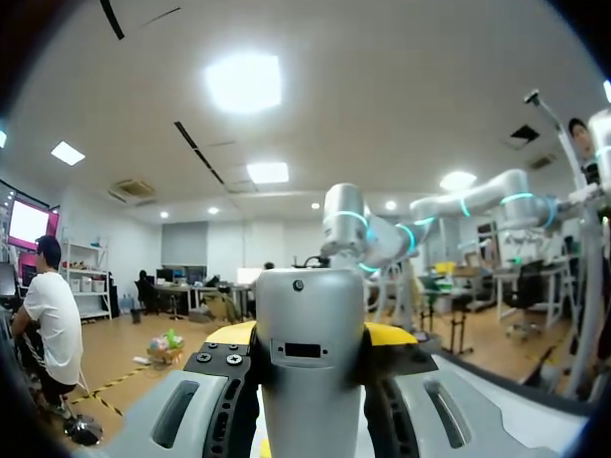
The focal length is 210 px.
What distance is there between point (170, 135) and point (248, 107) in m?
1.058

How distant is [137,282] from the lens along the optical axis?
150.46 inches

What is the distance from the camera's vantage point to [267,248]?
4.971 meters

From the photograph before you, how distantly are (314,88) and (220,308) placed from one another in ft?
11.187

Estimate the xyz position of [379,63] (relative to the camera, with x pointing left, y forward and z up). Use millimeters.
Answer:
(-602, 1304, 1409)

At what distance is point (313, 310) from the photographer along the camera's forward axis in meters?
0.073

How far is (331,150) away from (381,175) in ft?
3.933

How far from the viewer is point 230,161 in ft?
9.313

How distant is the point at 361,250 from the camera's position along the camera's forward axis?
1.364 feet

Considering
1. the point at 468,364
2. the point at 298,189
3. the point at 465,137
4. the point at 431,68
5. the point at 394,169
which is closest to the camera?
the point at 468,364

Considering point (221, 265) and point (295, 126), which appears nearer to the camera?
point (295, 126)

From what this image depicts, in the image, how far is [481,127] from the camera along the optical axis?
1775mm

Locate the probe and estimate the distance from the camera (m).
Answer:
[312,376], 0.068 m

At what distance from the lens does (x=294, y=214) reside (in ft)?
16.958

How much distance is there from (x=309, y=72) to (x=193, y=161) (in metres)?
2.063

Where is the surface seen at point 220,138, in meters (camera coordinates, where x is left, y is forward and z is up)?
(1.049, 2.285, 1.109)

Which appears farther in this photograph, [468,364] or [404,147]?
[404,147]

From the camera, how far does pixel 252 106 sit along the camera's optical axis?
1760 millimetres
